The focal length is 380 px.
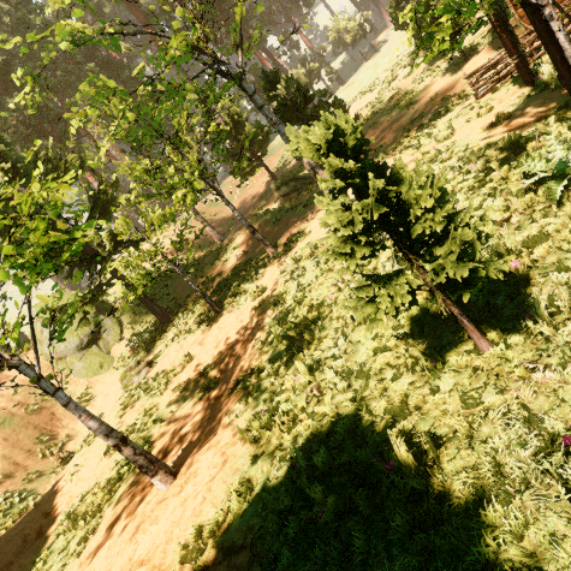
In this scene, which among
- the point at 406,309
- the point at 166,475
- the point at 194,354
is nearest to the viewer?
the point at 406,309

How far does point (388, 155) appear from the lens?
52.5ft

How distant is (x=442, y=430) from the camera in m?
4.56

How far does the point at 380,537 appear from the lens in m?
3.95

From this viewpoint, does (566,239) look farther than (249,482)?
No

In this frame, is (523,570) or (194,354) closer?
(523,570)

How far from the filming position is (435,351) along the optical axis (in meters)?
5.58

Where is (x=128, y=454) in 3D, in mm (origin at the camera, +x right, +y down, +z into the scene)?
(-2980, 3177, 7496)

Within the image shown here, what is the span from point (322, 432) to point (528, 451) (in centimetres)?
260

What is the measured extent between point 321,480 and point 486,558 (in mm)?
2176

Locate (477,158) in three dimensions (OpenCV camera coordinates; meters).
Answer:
(4.45, -2.97, 8.73)

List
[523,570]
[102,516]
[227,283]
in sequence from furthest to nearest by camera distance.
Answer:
[227,283], [102,516], [523,570]

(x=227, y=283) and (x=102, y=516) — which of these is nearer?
(x=102, y=516)

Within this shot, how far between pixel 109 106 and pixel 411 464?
1386cm

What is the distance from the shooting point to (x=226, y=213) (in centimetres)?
3643

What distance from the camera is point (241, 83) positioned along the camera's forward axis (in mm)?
14308

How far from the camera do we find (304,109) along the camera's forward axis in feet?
62.4

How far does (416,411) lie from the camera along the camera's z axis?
4.93 meters

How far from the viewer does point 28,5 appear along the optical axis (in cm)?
3847

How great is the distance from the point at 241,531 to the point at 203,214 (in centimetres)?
3429

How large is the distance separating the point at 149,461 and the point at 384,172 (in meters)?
6.84

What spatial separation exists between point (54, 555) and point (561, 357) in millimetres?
10795

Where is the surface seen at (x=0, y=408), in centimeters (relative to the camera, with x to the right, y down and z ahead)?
(-1303, 554, 1797)
